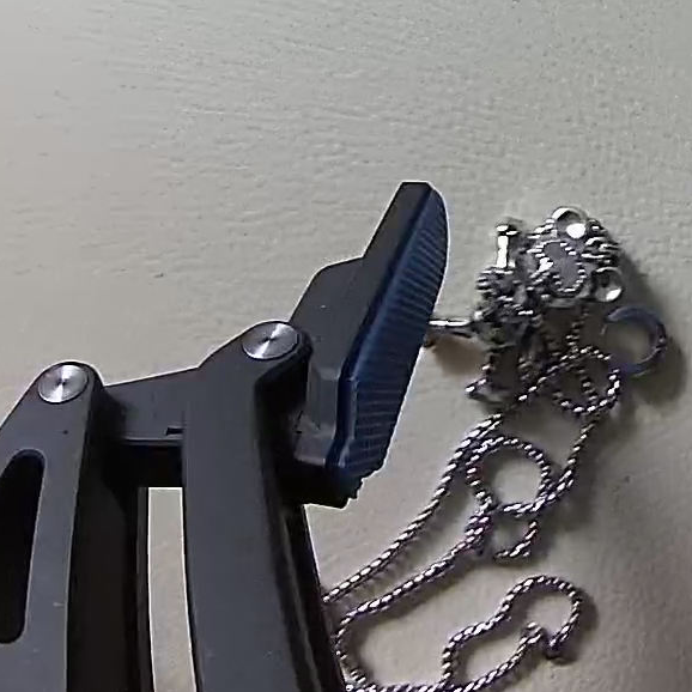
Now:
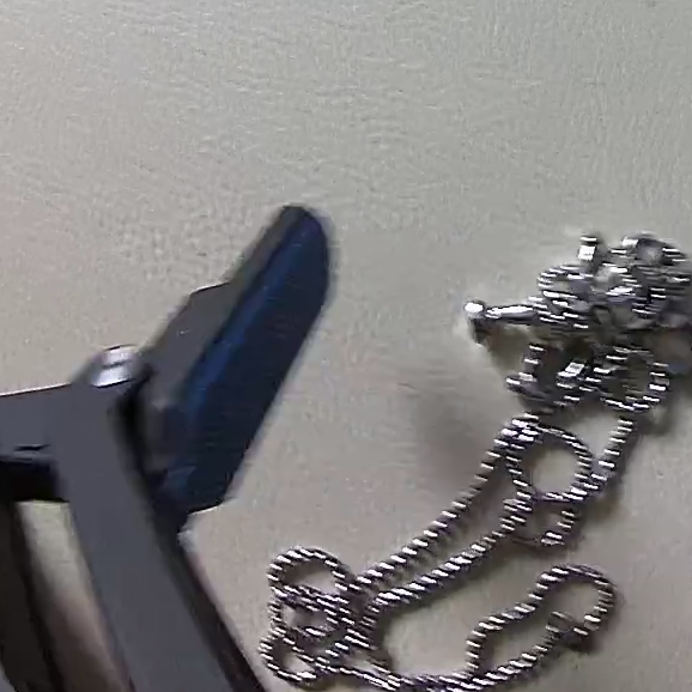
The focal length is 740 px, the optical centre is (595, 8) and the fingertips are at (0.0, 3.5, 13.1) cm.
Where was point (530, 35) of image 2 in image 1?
[476, 30]
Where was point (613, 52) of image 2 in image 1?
[561, 41]
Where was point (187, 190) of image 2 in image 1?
[148, 215]
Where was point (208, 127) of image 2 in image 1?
[164, 150]
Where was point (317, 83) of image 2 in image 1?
[268, 98]
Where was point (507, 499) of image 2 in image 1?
[468, 509]
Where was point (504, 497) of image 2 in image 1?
[465, 506]
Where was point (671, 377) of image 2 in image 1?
[625, 376]
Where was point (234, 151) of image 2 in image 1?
[190, 173]
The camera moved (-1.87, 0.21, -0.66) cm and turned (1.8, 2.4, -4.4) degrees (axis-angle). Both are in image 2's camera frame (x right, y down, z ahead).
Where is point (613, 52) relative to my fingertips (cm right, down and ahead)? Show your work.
Same point in image 1: (561, 41)
Lens distortion: small
Without the rotation = (561, 41) rotated by (-1.8, -2.4, 4.4) degrees = (526, 61)
Parallax in x = 526 - 613 = -87 px
Pixels from centre = 526 - 595 = -69 px
Depth = (focal length × move right - pixels from centre × move ahead) / parallax = (740 × (-1.87) - (-69) × (-0.66)) / (-87) = (-1383.8 - 45.54) / (-87) = -1429.34 / (-87) = 16.4 cm
Right of the camera = (x - centre x) × depth / focal length = (613 - 595) × 16.4 / 740 = 0.4 cm
Down from the camera = (y - centre y) × depth / focal length = (52 - 8) × 16.4 / 740 = 1.0 cm
From the fingertips = (right, down, depth) - fingertips = (0.4, 1.0, 16.4) - (0.0, 3.5, 13.1) = (0.4, -2.5, 3.3) cm
Between the fingers? no
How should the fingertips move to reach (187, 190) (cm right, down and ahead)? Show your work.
Same point in image 1: (148, 215)
Lens distortion: too large to triangulate
Estimated depth ≈ 12.6 cm
Right of the camera ≈ -8.0 cm
Down from the camera ≈ 3.6 cm
From the fingertips = (right, down, depth) - fingertips = (-8.0, 3.6, 12.6) - (0.0, 3.5, 13.1) = (-8.0, 0.1, -0.5) cm
Between the fingers? no
